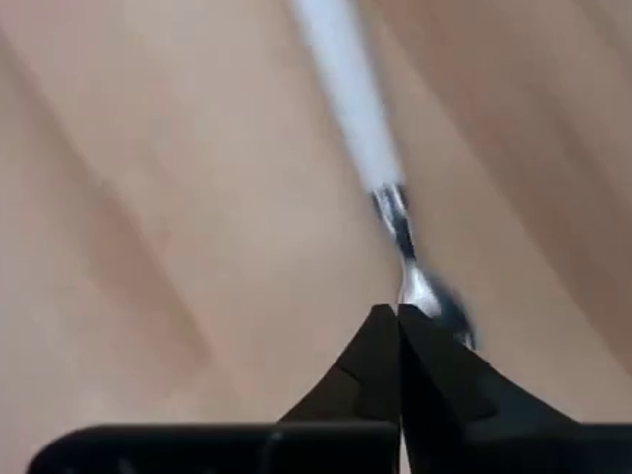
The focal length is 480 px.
In the camera picture, the vertical way to aim at the white-handled utensil seen at (346, 77) is up.
Relative to the camera, the white-handled utensil seen at (346, 77) sits at a depth of 14.7 centimetres.
For the fingers to line up with the white-handled utensil seen at (346, 77), the hand should shift 1.3 centimetres left.
